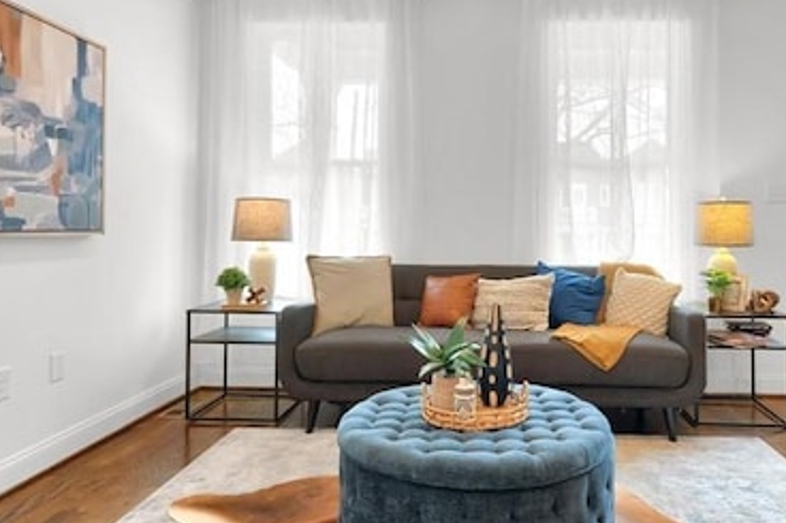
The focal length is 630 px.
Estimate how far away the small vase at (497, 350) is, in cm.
206.8
